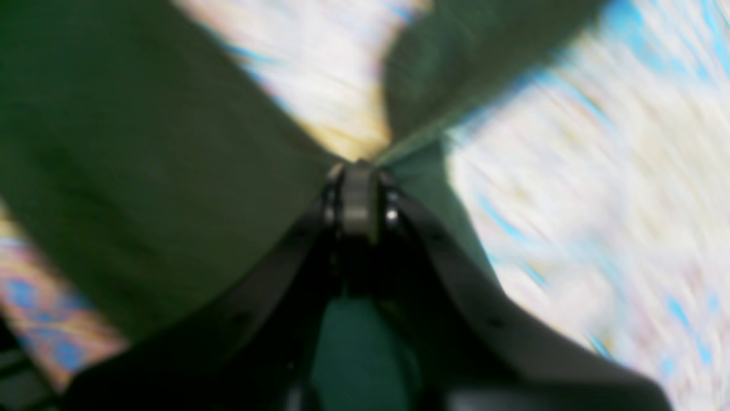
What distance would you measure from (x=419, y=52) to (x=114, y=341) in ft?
0.704

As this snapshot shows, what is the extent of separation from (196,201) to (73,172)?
0.207 ft

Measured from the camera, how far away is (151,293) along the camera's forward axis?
0.503 feet

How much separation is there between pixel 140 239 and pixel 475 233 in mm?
178

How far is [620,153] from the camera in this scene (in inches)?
7.27

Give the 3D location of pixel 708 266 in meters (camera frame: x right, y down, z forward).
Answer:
(0.208, 0.036, 0.185)

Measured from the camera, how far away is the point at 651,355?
0.182 meters

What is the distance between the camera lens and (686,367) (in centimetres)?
18.2

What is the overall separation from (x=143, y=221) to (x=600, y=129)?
258 mm

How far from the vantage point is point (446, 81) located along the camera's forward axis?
0.166 metres

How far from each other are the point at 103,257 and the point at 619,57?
306mm

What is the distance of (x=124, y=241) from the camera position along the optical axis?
154mm

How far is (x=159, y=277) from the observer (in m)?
0.154

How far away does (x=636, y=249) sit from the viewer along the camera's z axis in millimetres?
184

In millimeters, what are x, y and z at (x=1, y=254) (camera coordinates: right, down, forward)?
(-188, 25, 158)

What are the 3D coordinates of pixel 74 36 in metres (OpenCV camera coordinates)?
(-0.149, -0.087, 0.157)

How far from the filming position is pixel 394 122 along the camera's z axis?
0.556 feet

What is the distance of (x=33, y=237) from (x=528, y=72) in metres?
0.273
